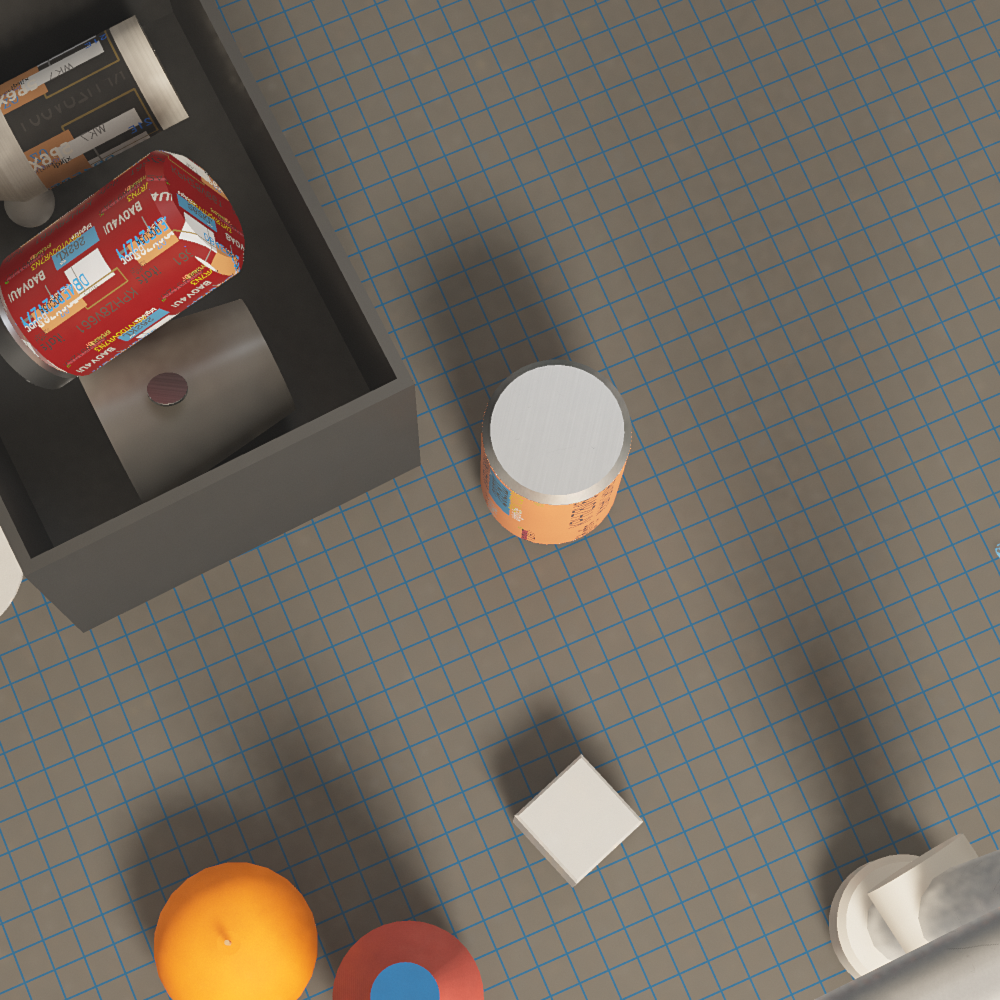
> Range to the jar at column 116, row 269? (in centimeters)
110.0 cm
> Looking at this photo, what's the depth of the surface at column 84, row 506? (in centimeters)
124.6 cm
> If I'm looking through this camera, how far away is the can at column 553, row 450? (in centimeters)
114.7 cm
